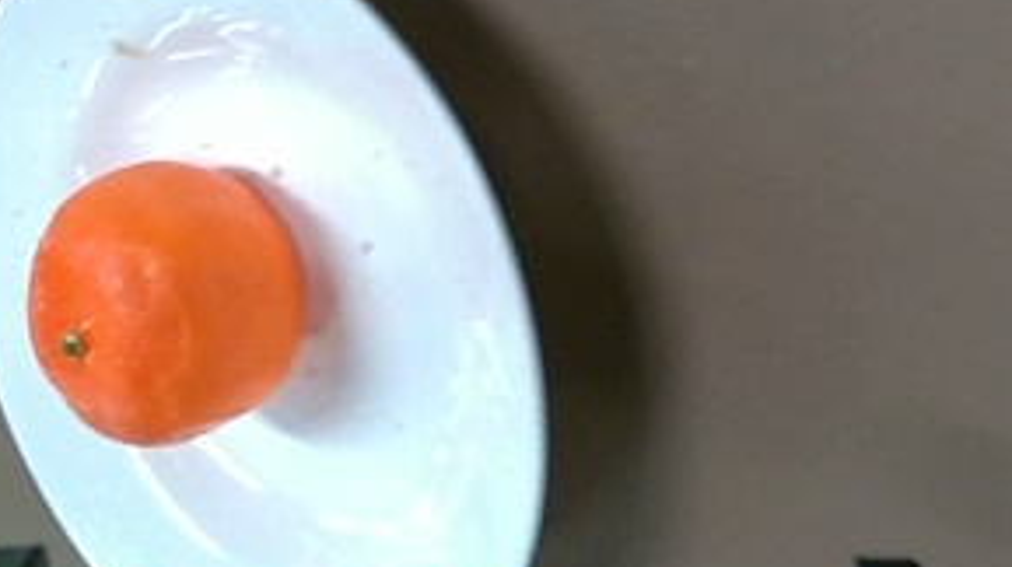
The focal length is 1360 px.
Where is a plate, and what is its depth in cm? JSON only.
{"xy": [327, 551], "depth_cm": 38.2}
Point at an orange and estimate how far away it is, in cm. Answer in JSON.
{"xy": [166, 278], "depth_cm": 33.8}
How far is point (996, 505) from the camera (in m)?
0.274
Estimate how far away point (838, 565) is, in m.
0.300
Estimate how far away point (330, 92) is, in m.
0.346
